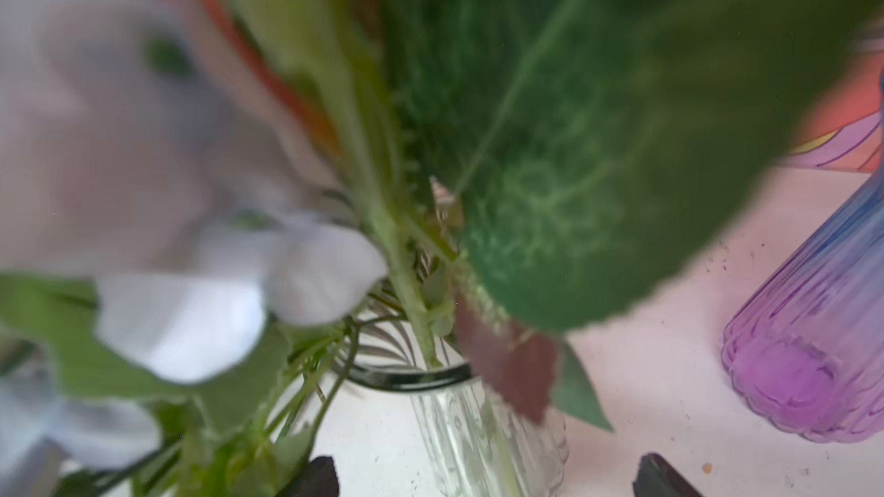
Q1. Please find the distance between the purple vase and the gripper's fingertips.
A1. 0.239 m

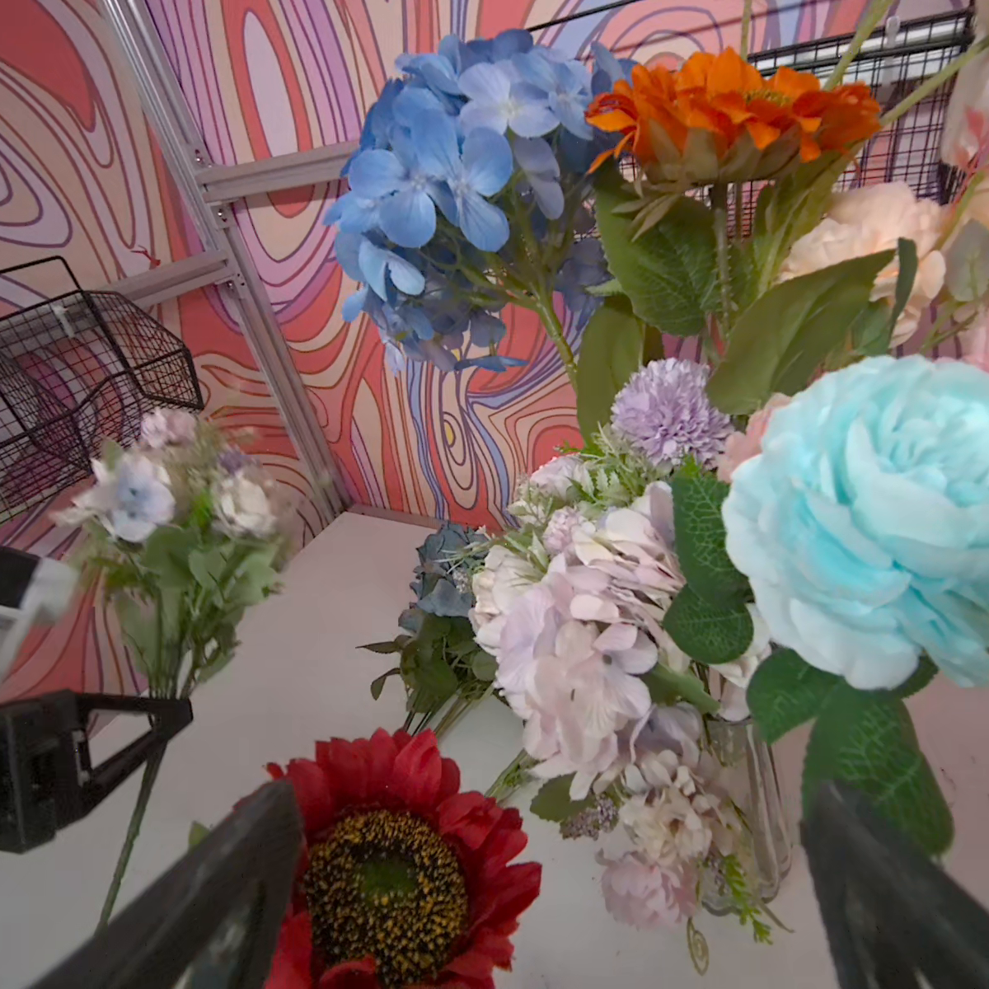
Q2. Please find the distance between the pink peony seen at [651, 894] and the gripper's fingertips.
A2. 0.130 m

